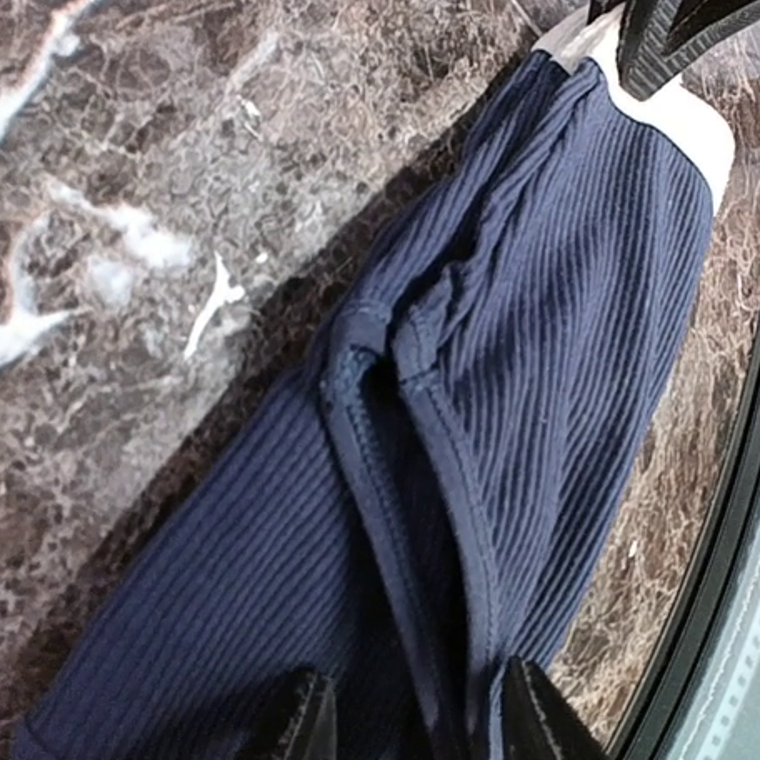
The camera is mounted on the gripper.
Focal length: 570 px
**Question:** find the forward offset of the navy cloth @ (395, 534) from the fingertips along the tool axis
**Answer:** 0.8 centimeters

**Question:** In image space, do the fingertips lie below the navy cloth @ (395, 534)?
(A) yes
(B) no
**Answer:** (A) yes

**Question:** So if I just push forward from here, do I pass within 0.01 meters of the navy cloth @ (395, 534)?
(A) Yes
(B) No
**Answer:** (B) No

